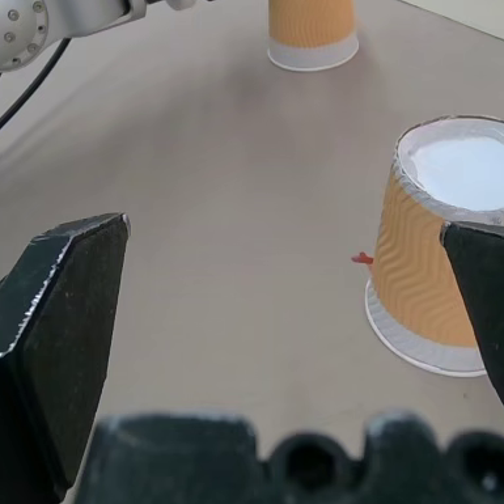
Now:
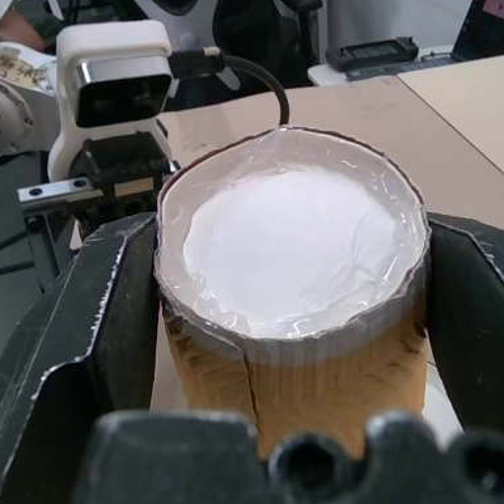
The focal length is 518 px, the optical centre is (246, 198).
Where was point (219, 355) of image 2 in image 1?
moved
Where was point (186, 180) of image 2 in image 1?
moved
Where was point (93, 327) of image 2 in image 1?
on the gripper
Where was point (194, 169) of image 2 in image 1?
moved
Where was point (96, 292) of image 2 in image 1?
on the gripper
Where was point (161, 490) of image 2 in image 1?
on the gripper
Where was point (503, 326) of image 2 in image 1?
on the gripper
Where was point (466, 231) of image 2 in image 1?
on the gripper
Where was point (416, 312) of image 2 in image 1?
on the gripper
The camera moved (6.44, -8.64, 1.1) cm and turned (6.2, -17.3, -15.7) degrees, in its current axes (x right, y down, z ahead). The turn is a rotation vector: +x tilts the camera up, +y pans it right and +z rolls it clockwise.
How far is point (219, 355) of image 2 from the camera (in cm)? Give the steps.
In image 1: it moved, so can't triangulate
Depth ≈ 8.5 cm
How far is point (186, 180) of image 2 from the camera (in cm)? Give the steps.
In image 1: it moved, so can't triangulate
Depth ≈ 11.0 cm
